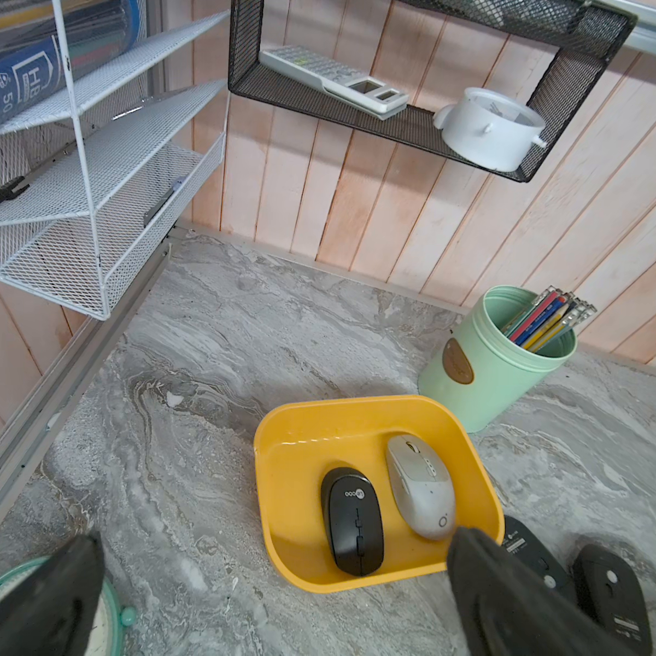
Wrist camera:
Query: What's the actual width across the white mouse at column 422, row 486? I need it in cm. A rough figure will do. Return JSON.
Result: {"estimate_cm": 6}
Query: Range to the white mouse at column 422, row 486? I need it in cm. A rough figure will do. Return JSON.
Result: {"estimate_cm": 38}
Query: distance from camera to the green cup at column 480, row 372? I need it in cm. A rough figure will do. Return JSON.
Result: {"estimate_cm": 41}
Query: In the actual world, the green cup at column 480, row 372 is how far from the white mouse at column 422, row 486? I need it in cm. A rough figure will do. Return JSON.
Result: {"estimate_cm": 13}
